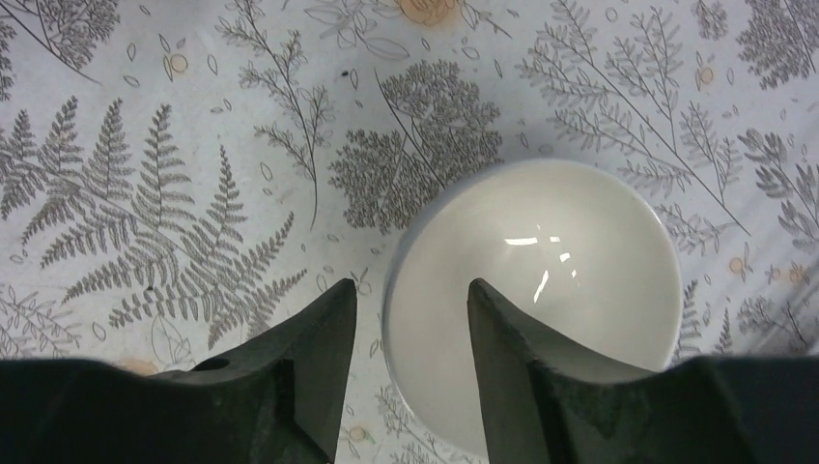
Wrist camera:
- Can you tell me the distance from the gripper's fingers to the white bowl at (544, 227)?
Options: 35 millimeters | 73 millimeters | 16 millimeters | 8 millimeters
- 73 millimeters
